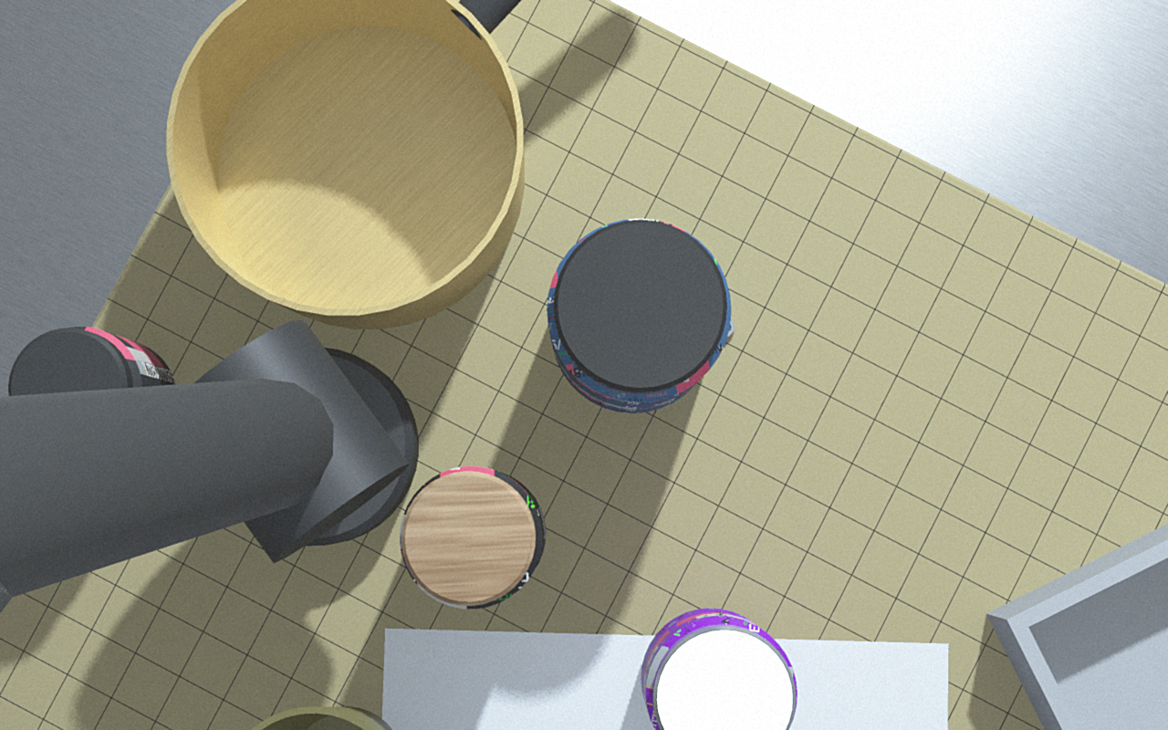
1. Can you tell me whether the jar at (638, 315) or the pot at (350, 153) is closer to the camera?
The jar
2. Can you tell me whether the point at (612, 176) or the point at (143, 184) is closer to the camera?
The point at (612, 176)
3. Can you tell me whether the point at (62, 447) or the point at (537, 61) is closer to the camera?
The point at (62, 447)
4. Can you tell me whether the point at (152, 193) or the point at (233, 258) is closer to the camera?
The point at (233, 258)
